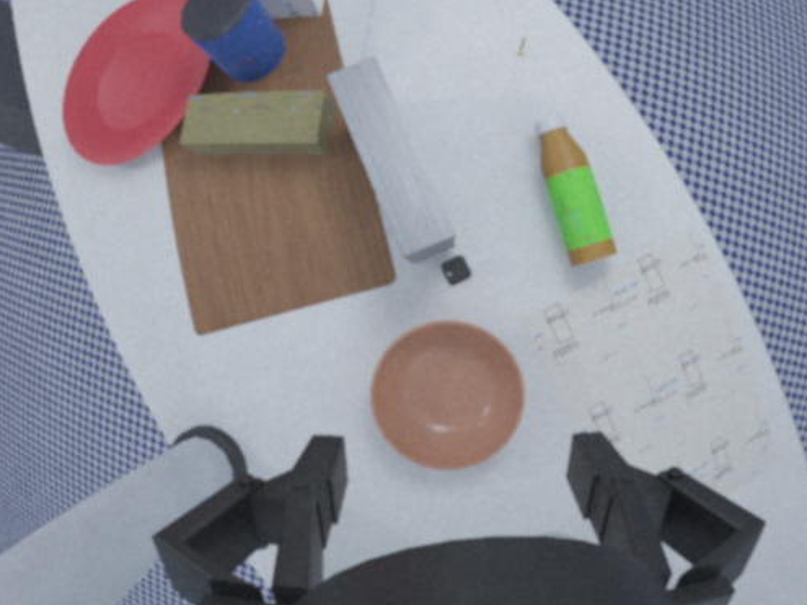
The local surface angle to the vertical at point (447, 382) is 90 deg.
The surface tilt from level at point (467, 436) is 45 deg.
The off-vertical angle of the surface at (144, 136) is 68 deg.
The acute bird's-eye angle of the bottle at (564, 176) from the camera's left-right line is 74 deg.
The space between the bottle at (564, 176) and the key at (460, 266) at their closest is 66 mm.
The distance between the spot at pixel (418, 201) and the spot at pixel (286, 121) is 170 mm.
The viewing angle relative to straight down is 6 deg.
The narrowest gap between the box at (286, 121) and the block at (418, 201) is 20 mm.
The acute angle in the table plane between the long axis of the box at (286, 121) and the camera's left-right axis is 5 deg.
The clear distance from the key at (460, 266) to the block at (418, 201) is 8 mm.
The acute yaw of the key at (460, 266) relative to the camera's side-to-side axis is 26 deg.
